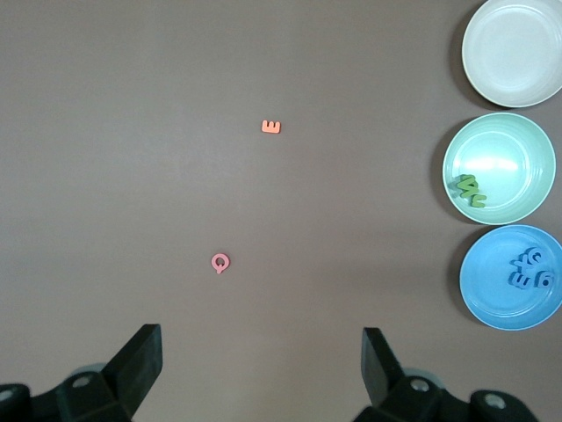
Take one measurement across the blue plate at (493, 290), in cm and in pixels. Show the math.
Actual size ≈ 19.6 cm
Edges: (510, 225), (510, 330)
Size in the image = 330 - 225 = 105 px
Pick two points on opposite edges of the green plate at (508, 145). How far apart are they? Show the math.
Actual size ≈ 19.7 cm
Edges: (499, 112), (499, 224)
Size in the image = 224 - 112 = 112 px
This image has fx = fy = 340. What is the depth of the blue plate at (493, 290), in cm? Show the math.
Distance = focal length * actual size / size in the image = 340 * 19.6 / 105 = 63.5 cm
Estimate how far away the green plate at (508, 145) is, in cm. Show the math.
Distance = focal length * actual size / size in the image = 340 * 19.7 / 112 = 59.8 cm
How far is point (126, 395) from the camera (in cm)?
11.8
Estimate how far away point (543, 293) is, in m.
0.631
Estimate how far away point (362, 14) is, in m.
0.605
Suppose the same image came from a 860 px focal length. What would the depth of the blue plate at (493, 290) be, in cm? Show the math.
Distance = focal length * actual size / size in the image = 860 * 19.6 / 105 = 160.5 cm
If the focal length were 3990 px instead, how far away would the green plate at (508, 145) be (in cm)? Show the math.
Distance = focal length * actual size / size in the image = 3990 * 19.7 / 112 = 701.8 cm
